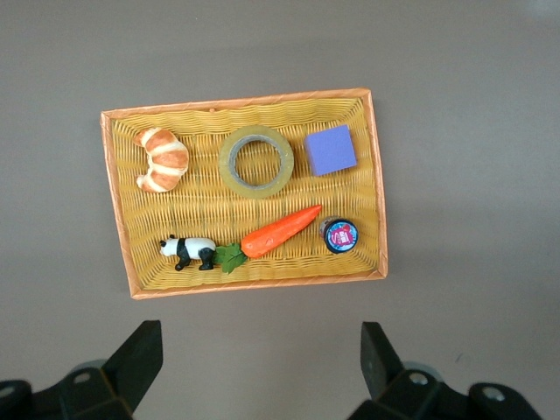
### If the wrist camera were aimed at the tape, which way should it pan to aim at the croissant, right or left?
Left.

### When the tape is pulled away from the croissant, which side of the tape goes first, left or right?
Right.

